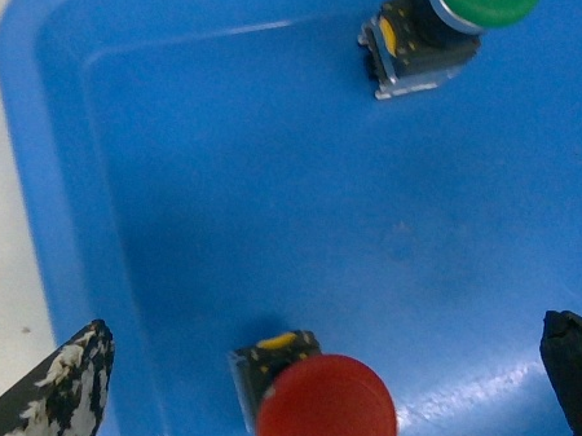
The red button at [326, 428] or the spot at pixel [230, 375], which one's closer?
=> The red button at [326, 428]
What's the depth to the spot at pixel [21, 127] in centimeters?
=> 17.3 cm
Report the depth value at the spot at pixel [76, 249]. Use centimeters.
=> 17.3 cm
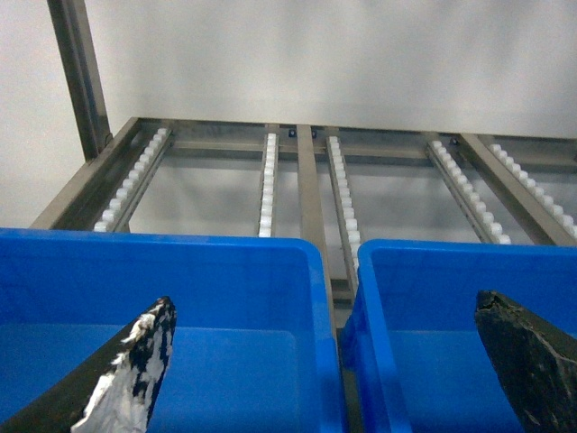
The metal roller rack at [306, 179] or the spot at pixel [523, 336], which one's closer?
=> The spot at pixel [523, 336]
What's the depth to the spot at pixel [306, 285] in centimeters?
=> 38.6 cm
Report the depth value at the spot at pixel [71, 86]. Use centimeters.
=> 72.4 cm
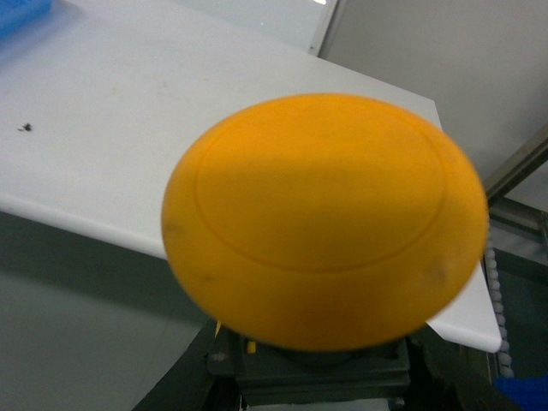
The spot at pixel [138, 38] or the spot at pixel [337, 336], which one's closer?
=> The spot at pixel [337, 336]
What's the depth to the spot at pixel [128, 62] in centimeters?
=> 47.6 cm
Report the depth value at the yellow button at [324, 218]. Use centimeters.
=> 5.8 cm
